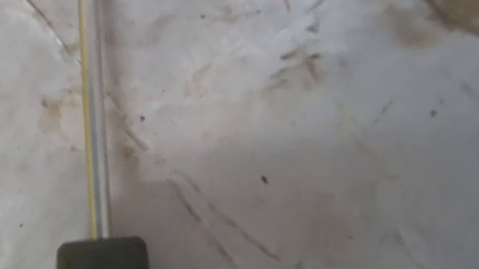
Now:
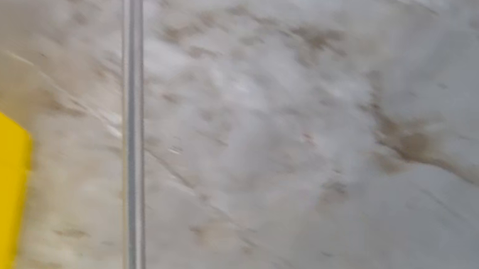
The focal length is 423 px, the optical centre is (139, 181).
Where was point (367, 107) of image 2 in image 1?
out of view
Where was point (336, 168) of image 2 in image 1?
[312, 25]
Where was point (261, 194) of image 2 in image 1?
[170, 54]
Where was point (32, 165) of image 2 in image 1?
out of view
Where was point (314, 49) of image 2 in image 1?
out of view
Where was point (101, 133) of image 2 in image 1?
out of view
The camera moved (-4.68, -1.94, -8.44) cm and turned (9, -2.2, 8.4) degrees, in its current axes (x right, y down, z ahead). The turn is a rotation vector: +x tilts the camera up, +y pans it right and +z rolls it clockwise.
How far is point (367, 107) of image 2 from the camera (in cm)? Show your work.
Match in image 1: out of view, so can't triangulate
Depth by eye: about 18.8 cm
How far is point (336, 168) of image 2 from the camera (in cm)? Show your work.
Match in image 1: (312, 25)
Lens distortion: small, but non-square pixels can throw off triangulation
Depth by eye: about 18.7 cm
